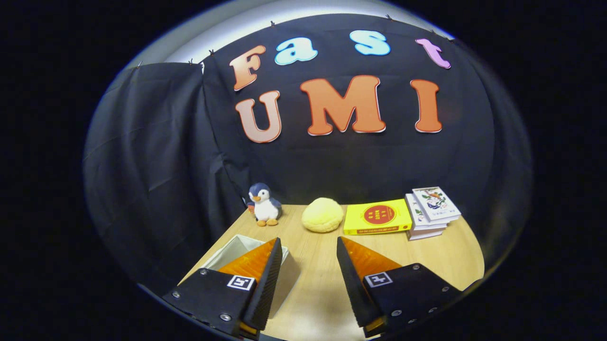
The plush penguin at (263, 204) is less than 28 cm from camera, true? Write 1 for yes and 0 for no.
0
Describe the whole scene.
A two-fingered gripper with black and orange fingers reaches over a light wooden table. On the table are a penguin toy, a round yellow plush, a flat yellow box-like item with a red design, a stack of white books or boxes, and a pale open container. Behind it hangs a dark curtain with colorful letters spelling "Fast UMI".
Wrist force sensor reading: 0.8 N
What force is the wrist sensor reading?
The wrist force sensor reads 0.8 N.
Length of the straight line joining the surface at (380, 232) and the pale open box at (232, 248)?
around 52.9 cm
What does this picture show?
A fisheye view shows a gripper in front of a wooden table holding a few toys and other items, with a dark curtain and large letters behind.
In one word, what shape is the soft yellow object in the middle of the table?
Round
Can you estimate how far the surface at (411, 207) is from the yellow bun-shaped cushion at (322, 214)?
around 39.0 cm
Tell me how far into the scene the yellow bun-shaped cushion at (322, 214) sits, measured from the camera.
around 58.6 cm
